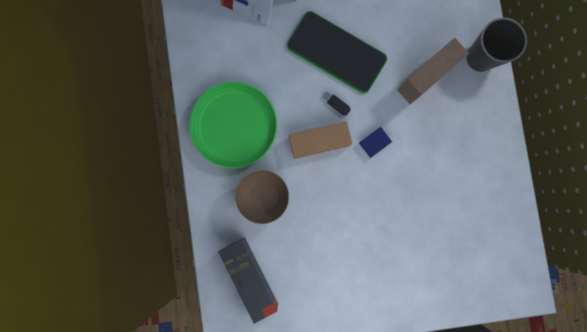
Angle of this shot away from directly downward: 4 deg
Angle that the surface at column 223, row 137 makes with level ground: 0 deg
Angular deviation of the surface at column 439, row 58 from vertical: 90 deg
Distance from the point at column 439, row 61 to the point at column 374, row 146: 16.4 cm
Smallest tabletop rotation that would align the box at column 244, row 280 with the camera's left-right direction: 63 deg
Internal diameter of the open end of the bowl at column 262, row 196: 8.2 cm
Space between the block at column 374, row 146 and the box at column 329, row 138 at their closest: 1.4 cm
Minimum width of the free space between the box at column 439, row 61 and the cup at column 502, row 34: 1.6 cm
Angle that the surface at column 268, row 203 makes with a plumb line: 90 deg
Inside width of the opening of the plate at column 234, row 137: 13.9 cm
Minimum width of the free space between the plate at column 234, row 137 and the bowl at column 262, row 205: 1.8 cm
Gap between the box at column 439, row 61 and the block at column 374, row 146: 6.5 cm
